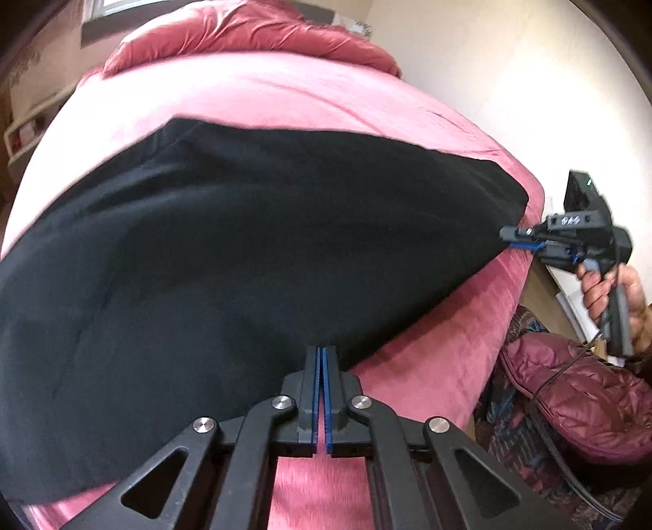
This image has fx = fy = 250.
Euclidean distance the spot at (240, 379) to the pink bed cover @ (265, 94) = 18.8 inches
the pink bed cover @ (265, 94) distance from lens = 14.4 inches
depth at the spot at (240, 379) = 4.9 inches
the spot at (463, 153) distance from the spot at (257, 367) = 25.6 inches
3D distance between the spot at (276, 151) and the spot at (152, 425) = 10.0 inches
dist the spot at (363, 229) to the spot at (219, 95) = 15.6 inches
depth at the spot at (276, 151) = 9.0 inches
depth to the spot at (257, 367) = 5.1 inches
